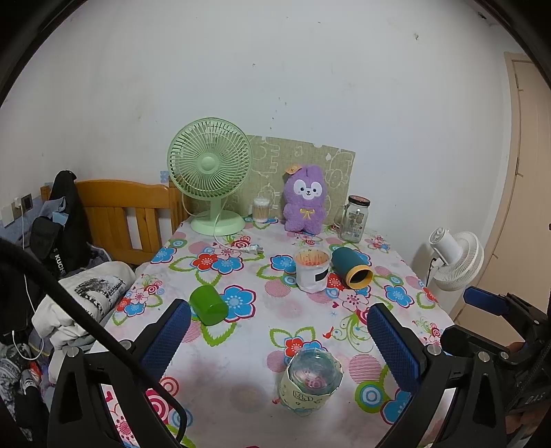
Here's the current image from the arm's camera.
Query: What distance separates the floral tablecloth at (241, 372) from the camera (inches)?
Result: 9.8 inches
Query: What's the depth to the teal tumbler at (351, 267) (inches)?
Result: 17.1 inches
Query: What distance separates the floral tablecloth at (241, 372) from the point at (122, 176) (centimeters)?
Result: 82.1 centimeters
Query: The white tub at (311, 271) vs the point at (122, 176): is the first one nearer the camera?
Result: Yes
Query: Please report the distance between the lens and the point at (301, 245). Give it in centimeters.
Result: 60.9 centimeters
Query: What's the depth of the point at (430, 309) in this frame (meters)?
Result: 0.391 meters
